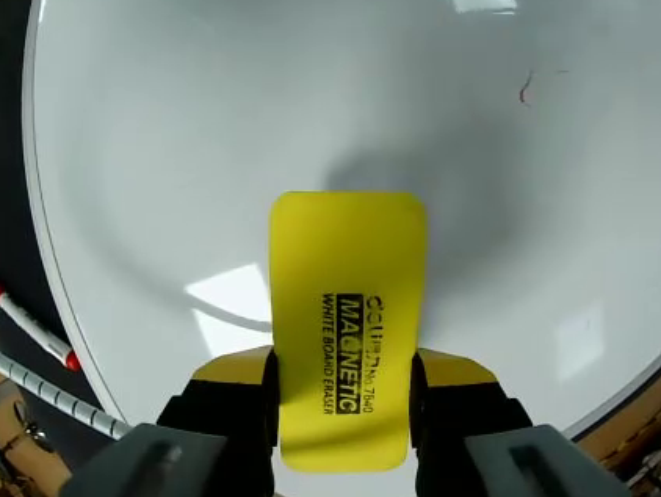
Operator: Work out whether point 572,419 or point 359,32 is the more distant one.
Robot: point 572,419
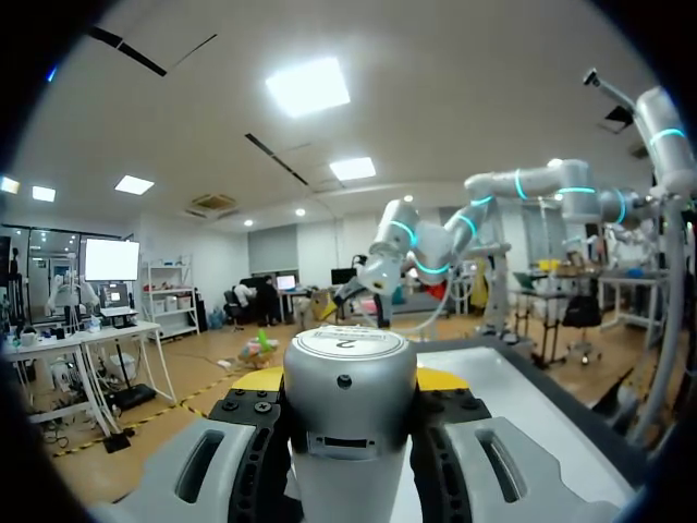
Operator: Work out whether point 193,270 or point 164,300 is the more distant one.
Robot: point 193,270
